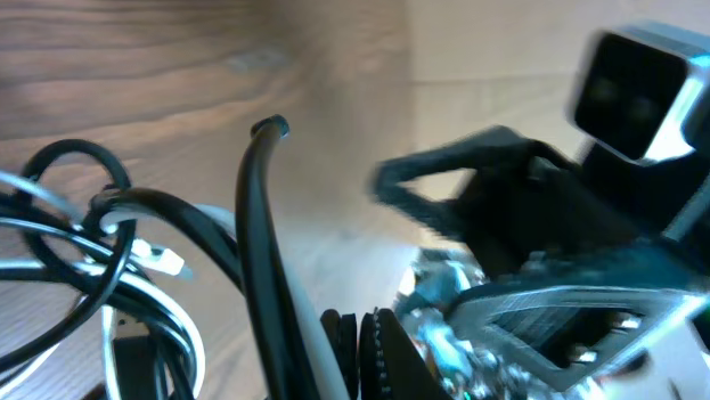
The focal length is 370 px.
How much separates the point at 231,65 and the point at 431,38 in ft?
1.816

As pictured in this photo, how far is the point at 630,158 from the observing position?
0.461 ft

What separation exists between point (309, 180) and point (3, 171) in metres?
0.270

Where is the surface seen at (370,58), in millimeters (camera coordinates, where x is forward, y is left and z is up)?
(556, -24, 213)

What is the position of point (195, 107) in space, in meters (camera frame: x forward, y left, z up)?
(0.261, 0.112, 0.065)

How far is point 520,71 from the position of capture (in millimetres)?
701

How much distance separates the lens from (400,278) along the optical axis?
2.562 feet

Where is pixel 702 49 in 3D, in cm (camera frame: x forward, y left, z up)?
(12.1, -11.6, 5.0)

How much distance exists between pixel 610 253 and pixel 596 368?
0.043m

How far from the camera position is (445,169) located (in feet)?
0.552

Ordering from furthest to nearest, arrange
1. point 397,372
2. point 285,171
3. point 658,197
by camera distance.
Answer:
point 285,171 → point 658,197 → point 397,372

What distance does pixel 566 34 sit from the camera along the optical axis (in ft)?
2.117

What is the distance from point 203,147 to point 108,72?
0.255 ft

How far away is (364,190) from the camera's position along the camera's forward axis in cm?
56.4

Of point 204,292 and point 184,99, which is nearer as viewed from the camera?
point 184,99

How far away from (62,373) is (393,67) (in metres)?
0.608

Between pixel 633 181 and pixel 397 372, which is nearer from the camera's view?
pixel 397 372

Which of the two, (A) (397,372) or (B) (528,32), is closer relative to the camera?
(A) (397,372)

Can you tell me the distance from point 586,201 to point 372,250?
47.1 cm

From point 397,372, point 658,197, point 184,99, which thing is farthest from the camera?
point 184,99

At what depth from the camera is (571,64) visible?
66.4cm

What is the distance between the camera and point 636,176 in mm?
156

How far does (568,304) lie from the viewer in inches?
4.63
